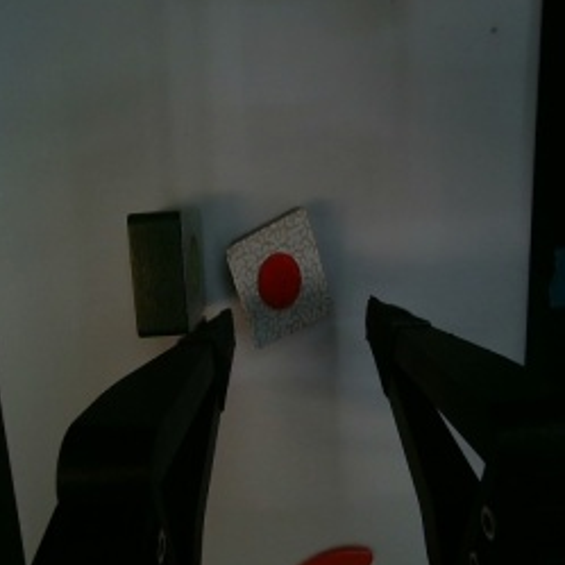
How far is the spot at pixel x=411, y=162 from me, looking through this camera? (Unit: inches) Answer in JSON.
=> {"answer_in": 6.8}
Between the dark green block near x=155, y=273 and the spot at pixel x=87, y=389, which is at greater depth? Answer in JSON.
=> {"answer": "spot at pixel x=87, y=389"}
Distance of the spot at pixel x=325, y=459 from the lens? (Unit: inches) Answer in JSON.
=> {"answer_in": 7.6}
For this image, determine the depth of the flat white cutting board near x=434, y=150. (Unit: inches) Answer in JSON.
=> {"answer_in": 6.8}
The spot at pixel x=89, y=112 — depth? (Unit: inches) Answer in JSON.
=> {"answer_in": 6.4}
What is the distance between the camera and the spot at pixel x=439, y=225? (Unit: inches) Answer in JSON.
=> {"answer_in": 7.0}
